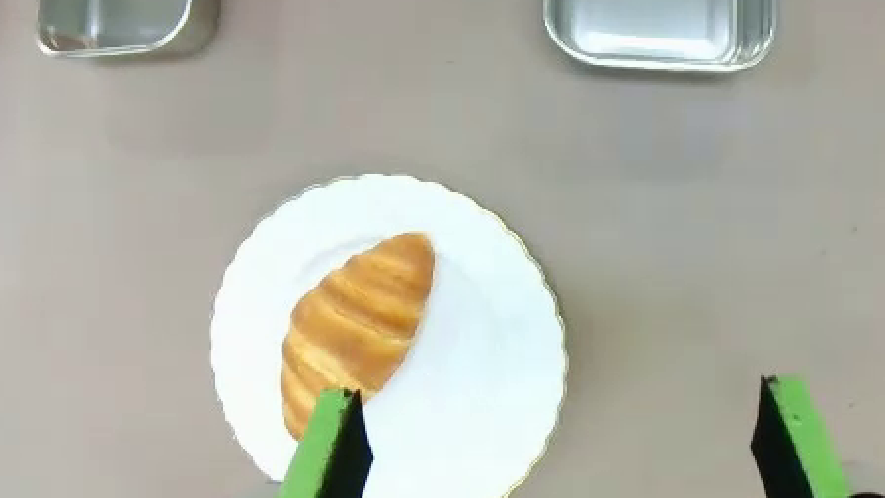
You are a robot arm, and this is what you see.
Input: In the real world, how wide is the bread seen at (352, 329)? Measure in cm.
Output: About 6.7 centimetres.
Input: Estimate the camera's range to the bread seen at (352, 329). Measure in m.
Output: About 0.383 metres.
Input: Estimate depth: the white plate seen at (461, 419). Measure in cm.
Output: About 42.0 centimetres.
